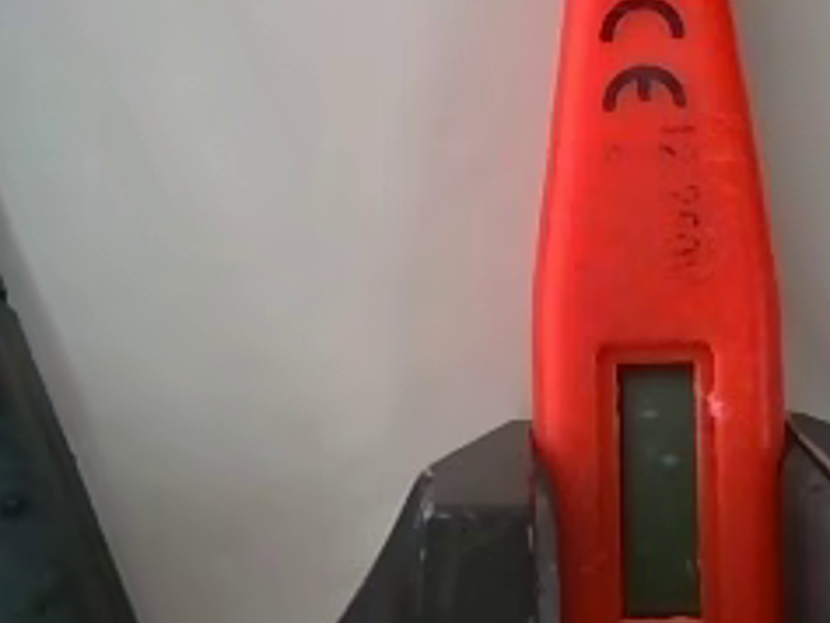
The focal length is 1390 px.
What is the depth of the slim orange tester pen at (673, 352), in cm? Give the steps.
True span ≈ 1.6 cm
Edges: (535, 356), (777, 350)
Span in the image = √((777 − 535)² + (356 − 350)²) = 242 px
Depth = focal length × true span ÷ span in the image = 1390 × 1.6 ÷ 242 = 9.2 cm
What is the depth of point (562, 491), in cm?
9.0
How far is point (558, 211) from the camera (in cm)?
9.2
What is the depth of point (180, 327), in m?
0.10
